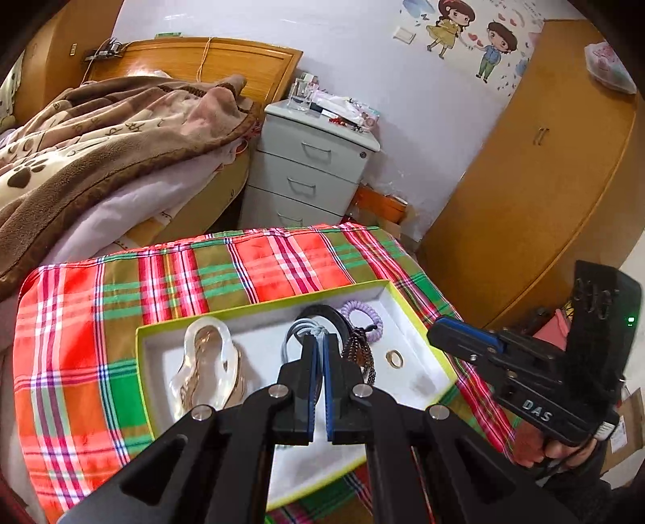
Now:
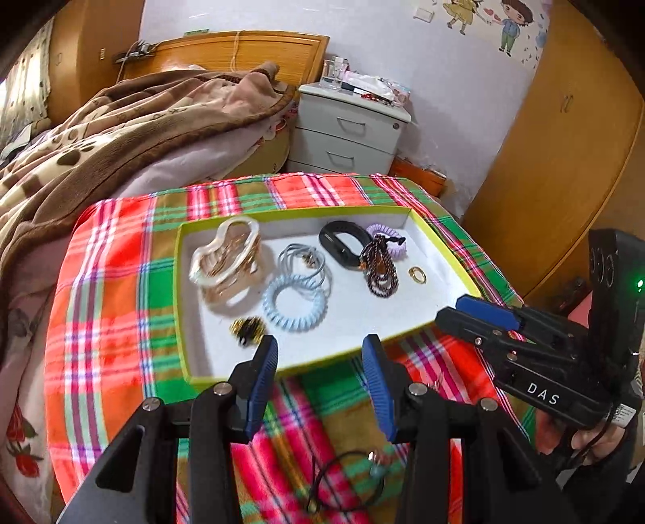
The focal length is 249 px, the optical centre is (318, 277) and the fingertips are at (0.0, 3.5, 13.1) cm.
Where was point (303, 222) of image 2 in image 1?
[276, 312]
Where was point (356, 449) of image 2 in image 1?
out of view
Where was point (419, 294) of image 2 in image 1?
[396, 380]
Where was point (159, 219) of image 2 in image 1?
[110, 302]
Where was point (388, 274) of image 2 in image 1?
[366, 366]
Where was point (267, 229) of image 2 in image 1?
[237, 323]
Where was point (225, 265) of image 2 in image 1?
[199, 386]
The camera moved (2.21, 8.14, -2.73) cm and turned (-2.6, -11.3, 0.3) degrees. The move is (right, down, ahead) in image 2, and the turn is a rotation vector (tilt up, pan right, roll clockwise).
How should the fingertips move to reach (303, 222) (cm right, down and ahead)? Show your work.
Match in image 1: (276, 312)
Lens distortion: small
Without the rotation = (276, 312) rotated by (2.6, 11.3, -0.3) degrees = (326, 300)
Disparity in y = 300 - 222 = 78 px
Pixels from centre = 300 - 277 = 23 px
Depth = (focal length · move down - pixels from centre · move ahead) / disparity = (249 · 8.14 - 23 · (-2.73)) / 78 = (2026.86 - (-62.79)) / 78 = 2089.65 / 78 = 26.8 cm
Right of the camera = (x - centre x) · depth / focal length = (303 - 318) · 26.8 / 249 = -1.6 cm
Down from the camera = (y - centre y) · depth / focal length = (222 - 277) · 26.8 / 249 = -5.9 cm
From the fingertips = (right, down, depth) - fingertips = (-1.6, -5.9, 26.8) - (0.0, 3.5, 13.1) = (-1.6, -9.4, 13.7) cm
Would closing now pinch that exact spot? no
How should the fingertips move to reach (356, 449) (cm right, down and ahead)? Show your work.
Match in image 1: out of view, so can't triangulate
Depth ≈ 14.4 cm
Right of the camera ≈ 2.7 cm
Down from the camera ≈ 12.3 cm
From the fingertips = (right, down, depth) - fingertips = (2.7, 12.3, 14.4) - (0.0, 3.5, 13.1) = (2.7, 8.8, 1.3) cm
Would closing now pinch that exact spot? no
